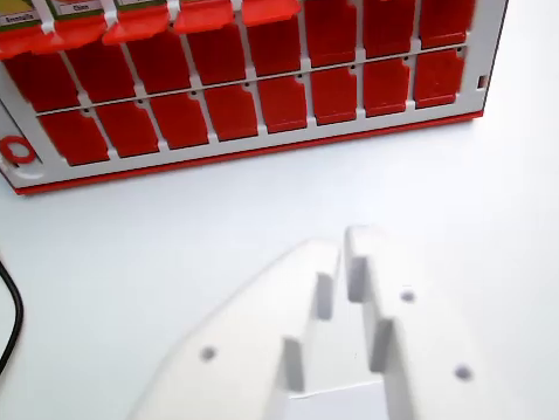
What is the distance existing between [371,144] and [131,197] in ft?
0.527

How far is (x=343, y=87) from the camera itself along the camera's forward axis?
0.774 ft

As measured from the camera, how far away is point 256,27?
208mm

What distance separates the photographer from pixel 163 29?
0.187 meters

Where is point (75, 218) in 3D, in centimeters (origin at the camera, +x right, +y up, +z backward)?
(-13.1, -0.5, -26.8)

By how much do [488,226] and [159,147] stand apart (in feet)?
0.691

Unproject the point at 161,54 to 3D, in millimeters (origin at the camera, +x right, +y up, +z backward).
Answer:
(-62, 82, -214)

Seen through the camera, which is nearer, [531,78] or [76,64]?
[76,64]

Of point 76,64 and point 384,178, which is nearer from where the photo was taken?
point 76,64

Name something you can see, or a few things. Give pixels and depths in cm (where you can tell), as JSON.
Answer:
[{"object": "red ring", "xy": [15, 150]}, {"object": "black cable", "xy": [18, 309]}, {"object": "white table", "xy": [553, 224], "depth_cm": 24.6}]

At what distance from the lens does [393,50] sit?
223 millimetres

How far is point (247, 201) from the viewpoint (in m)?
0.263

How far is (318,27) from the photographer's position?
211mm

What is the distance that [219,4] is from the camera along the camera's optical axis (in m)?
0.197

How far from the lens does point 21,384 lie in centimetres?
25.6

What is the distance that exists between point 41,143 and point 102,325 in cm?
11.6

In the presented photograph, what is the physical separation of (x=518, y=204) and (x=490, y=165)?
0.030m
